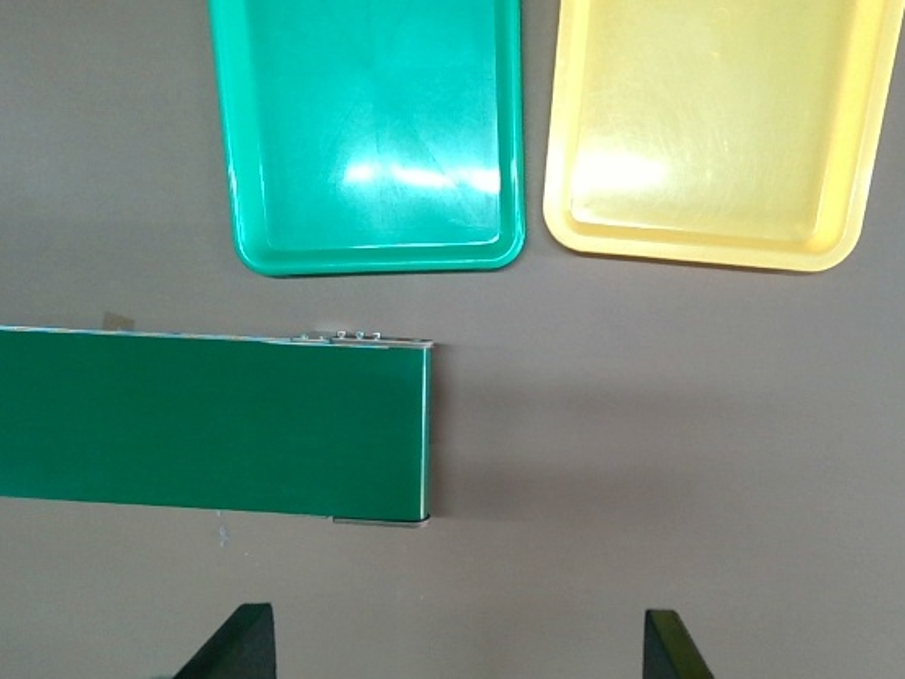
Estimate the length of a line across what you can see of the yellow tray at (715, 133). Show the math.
Physical size: about 26.6 cm
Edge pixels: (552, 111), (878, 138)
Size in pixels = sqrt((878 - 552)^2 + (138 - 111)^2) = 327 px
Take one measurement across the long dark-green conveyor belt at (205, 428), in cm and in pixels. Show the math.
Physical size: about 15.0 cm
Edge pixels: (204, 508), (208, 337)
Size in pixels = sqrt((208 - 204)^2 + (508 - 337)^2) = 171 px
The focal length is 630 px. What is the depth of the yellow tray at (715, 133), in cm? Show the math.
Depth = focal length * physical size / size in pixels = 630 * 26.6 / 327 = 51.2 cm
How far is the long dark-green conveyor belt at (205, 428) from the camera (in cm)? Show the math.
Depth = focal length * physical size / size in pixels = 630 * 15.0 / 171 = 55.3 cm
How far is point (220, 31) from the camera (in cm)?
51.5
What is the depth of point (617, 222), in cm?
55.2
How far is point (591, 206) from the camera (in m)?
0.550
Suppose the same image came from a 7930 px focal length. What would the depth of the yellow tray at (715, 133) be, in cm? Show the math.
Depth = focal length * physical size / size in pixels = 7930 * 26.6 / 327 = 645.1 cm
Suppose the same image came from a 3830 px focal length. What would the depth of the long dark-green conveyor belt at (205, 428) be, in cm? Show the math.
Depth = focal length * physical size / size in pixels = 3830 * 15.0 / 171 = 336.0 cm
